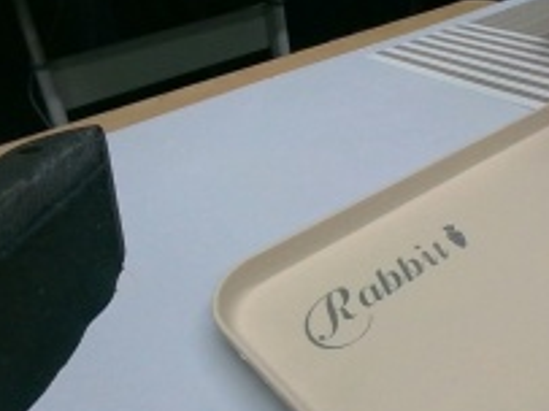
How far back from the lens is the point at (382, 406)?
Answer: Approximately 8.6 in.
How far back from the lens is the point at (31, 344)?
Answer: Approximately 3.1 in.
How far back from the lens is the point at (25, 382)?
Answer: Approximately 3.1 in.
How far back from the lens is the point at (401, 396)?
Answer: Approximately 8.7 in.
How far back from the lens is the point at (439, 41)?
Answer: Approximately 22.8 in.
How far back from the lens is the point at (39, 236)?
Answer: Approximately 3.1 in.
